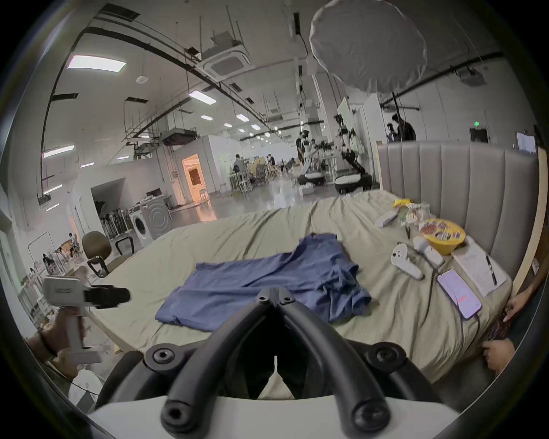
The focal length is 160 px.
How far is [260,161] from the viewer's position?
679.6 cm

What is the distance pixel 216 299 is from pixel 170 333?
0.17m

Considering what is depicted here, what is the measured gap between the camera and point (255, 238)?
79.0 cm

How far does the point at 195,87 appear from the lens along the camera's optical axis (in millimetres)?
3556

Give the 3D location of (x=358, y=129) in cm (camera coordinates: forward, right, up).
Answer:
(332.2, 210.6, 228.0)

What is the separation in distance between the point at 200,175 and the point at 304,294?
779.8cm

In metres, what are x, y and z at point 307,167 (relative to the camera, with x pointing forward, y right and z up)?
(4.050, 0.858, 1.360)

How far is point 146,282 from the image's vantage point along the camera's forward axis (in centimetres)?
56.7

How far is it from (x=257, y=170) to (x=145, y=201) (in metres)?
4.87

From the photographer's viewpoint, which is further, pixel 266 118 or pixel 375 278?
pixel 266 118

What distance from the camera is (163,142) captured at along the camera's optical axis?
18.266ft

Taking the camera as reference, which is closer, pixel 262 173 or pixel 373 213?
pixel 373 213

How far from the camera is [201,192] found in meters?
6.78

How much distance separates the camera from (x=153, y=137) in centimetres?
541.8

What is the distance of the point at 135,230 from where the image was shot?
7.714 ft

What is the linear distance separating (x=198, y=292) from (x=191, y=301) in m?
0.04

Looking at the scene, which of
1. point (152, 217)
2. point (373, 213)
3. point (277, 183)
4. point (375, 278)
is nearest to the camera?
point (375, 278)

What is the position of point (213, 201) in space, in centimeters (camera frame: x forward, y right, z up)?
(585.0, -233.4, 67.1)

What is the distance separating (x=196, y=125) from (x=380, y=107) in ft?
24.80

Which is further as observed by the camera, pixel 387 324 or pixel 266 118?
pixel 266 118

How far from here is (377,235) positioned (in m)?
0.55

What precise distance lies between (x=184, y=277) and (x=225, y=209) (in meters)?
3.81

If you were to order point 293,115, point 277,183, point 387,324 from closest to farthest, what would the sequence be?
point 387,324, point 277,183, point 293,115
